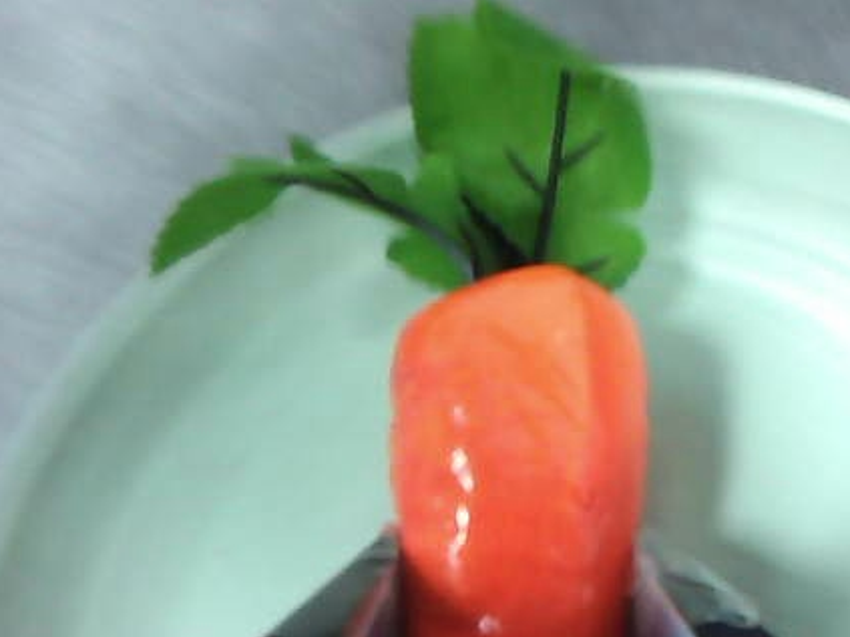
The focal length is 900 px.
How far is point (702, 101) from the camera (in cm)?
16.0
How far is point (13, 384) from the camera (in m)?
0.202
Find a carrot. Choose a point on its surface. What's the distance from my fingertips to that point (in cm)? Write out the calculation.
Where the fingertips would meet: at (517, 555), depth ~ 13.4 cm
Carrot: at (517, 378), depth ~ 12.1 cm
Forward = object depth - fingertip depth = 12.1 - 13.4 = -1.3 cm
Right of the fingertips ~ 0.0 cm
Down from the fingertips ~ -2.6 cm
Straight-line distance = sqrt(forward**2 + right**2 + down**2) = sqrt((-1.3)**2 + 0.0**2 + (-2.6)**2) = 2.9 cm
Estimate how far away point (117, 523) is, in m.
0.180
